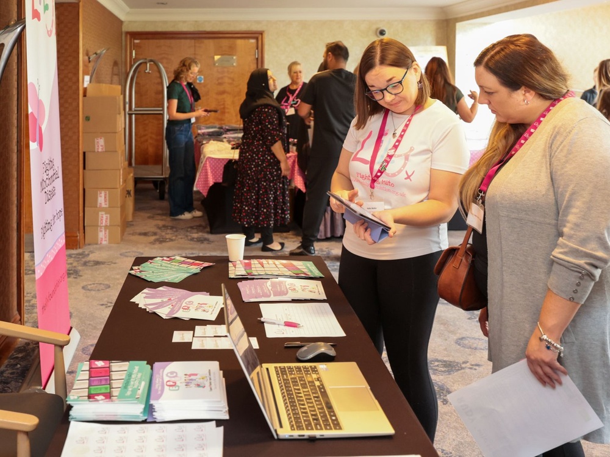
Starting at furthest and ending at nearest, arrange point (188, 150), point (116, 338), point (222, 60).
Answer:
1. point (222, 60)
2. point (188, 150)
3. point (116, 338)

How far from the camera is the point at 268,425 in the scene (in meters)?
1.19

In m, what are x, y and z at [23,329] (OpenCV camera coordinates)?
(-0.79, 0.28, 1.79)

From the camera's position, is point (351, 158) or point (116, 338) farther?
point (351, 158)

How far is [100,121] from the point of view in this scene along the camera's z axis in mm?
5148

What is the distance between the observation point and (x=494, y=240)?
1492 millimetres

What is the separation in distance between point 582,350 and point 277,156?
3507 millimetres

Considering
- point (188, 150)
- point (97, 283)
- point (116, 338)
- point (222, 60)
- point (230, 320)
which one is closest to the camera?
point (230, 320)

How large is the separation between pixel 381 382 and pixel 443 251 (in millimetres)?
529

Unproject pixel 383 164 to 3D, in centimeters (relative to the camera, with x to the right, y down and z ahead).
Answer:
(23, -19, 190)

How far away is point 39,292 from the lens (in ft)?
7.59

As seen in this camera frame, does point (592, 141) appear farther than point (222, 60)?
No

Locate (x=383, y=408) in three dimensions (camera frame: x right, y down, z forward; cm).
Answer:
(16, 35, 126)

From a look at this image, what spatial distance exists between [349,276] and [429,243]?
0.27m

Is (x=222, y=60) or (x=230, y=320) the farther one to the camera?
(x=222, y=60)

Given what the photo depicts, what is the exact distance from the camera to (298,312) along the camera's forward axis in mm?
1793

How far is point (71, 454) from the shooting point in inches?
42.8

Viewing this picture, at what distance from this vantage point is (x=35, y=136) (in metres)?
2.20

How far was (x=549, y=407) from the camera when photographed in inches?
56.2

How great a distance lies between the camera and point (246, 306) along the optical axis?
1.84 meters

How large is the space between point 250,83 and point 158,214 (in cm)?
259

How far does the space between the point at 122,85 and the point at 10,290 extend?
6.37 meters

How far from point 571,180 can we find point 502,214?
0.19 m
